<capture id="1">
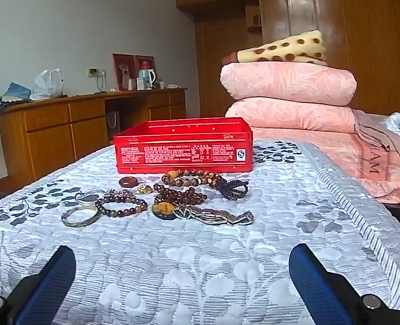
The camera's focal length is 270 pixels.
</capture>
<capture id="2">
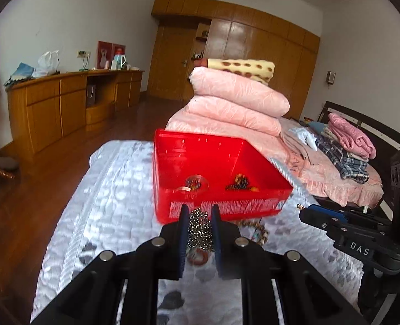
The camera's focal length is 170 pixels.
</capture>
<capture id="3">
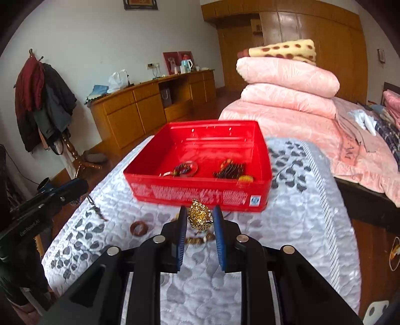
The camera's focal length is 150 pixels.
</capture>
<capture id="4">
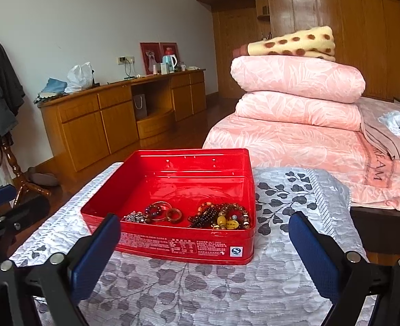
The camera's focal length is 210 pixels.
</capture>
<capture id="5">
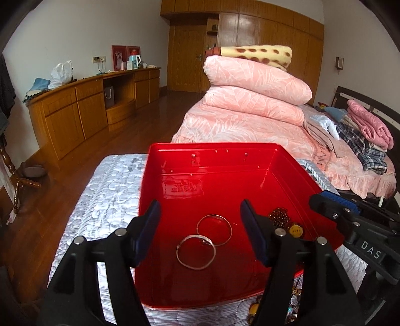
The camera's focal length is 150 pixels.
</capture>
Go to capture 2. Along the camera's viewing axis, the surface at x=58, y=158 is 104 centimetres out.
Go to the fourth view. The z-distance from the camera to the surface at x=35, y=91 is 135 centimetres.
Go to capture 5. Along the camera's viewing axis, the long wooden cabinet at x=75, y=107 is 96 centimetres out.
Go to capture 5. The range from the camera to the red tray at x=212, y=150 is 27 centimetres.
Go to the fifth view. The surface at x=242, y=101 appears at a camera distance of 78 centimetres.
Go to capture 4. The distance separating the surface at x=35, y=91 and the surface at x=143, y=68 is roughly 145 centimetres.
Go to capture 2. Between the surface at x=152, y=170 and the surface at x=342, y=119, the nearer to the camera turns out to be the surface at x=152, y=170.
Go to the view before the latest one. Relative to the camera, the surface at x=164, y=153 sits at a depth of 45 centimetres.
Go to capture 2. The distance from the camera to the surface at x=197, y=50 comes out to 309 centimetres.
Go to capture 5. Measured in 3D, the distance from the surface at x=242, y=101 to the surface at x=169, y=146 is 68 centimetres.
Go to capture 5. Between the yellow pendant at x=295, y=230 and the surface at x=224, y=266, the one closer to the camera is the surface at x=224, y=266.
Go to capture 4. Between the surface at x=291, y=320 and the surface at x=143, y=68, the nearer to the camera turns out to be the surface at x=291, y=320.
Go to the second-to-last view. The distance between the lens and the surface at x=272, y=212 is 33 centimetres.
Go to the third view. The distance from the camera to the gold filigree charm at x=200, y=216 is 12 centimetres.
